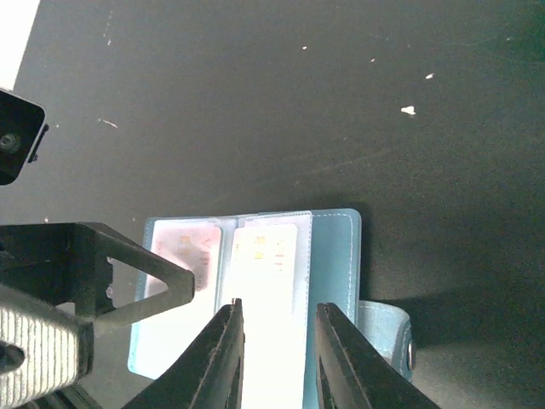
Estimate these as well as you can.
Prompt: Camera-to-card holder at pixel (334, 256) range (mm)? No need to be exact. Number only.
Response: 154

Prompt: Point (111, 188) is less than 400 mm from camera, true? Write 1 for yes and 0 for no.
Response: 1

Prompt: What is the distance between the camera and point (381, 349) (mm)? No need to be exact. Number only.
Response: 139

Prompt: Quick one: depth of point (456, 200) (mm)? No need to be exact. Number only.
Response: 139

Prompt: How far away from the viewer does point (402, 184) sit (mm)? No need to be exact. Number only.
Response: 153

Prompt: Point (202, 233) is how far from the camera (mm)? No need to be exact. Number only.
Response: 197

